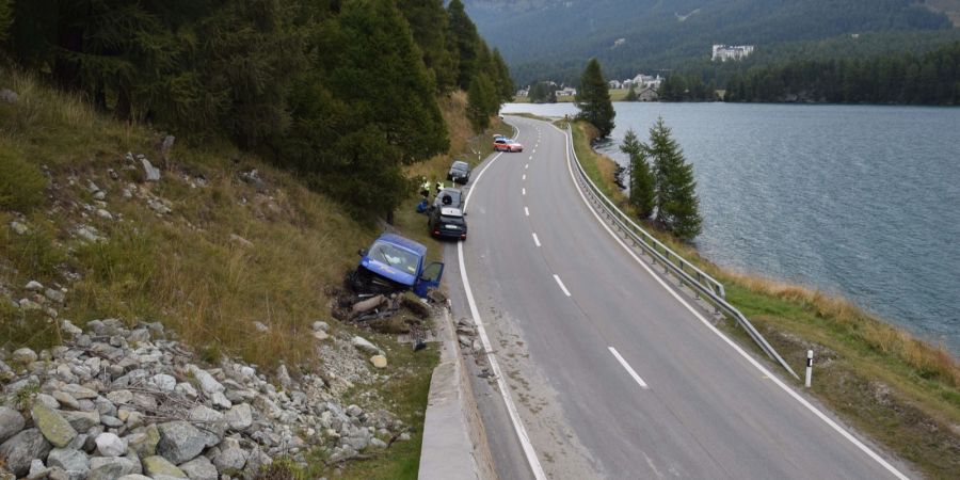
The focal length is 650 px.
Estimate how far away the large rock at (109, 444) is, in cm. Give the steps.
Edge pixels: (95, 444), (126, 444)
Real span ≈ 28.5 cm
Span in the image = 126 - 95 = 31 px
Depth = focal length · real span / span in the image = 650 · 28.5 / 31 = 597.6 cm
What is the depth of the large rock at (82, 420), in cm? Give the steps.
Edge pixels: (60, 413), (99, 416)
Real span ≈ 36.2 cm
Span in the image = √((99 - 60)² + (416 - 413)²) = 39 px
Depth = focal length · real span / span in the image = 650 · 36.2 / 39 = 603.3 cm
